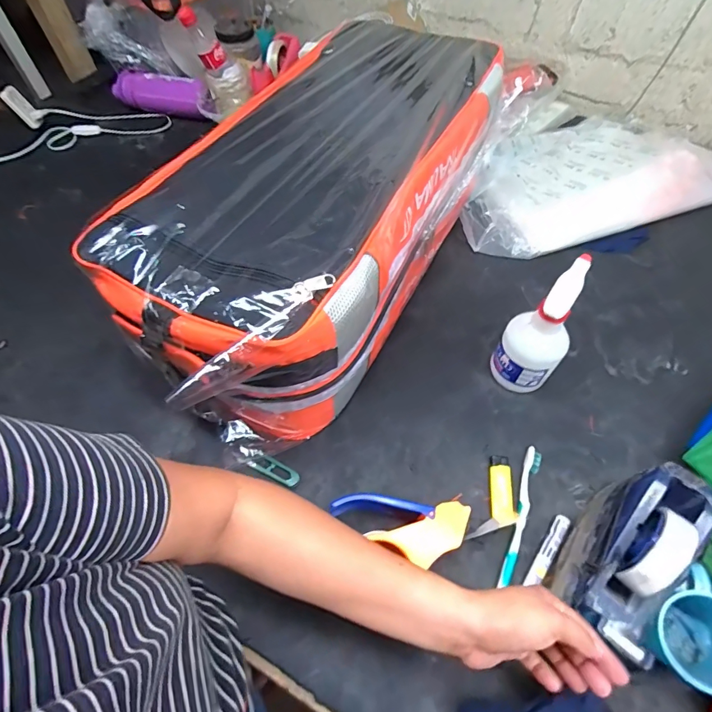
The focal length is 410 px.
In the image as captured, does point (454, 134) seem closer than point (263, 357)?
No

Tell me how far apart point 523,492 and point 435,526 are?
136 mm

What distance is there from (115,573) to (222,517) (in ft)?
0.26

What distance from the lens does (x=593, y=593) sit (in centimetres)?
37.2

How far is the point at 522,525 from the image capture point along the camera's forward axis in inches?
18.51

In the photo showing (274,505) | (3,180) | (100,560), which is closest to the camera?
(100,560)

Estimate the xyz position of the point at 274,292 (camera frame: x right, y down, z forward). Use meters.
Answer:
(-0.075, -0.058, 0.375)

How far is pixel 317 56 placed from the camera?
2.193ft

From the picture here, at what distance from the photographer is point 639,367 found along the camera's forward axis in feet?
1.94

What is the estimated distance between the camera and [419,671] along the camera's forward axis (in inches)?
15.79

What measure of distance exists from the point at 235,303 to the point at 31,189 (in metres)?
0.75

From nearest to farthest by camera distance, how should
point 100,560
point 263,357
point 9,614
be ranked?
point 9,614
point 100,560
point 263,357

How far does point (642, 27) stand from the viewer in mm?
829

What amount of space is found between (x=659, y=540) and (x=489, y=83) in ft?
2.06

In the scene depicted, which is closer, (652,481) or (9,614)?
(9,614)

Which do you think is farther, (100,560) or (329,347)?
(329,347)

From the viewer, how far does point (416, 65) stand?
25.13 inches

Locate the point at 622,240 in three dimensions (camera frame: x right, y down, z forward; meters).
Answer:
(0.472, -0.204, 0.718)

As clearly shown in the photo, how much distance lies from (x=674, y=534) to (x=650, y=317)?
40.2 centimetres

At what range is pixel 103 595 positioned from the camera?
8.42 inches

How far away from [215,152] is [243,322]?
28.1 centimetres

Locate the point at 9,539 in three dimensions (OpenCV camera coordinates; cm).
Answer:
(-15.2, 8.0, 17.7)

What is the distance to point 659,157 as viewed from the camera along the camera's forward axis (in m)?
0.76
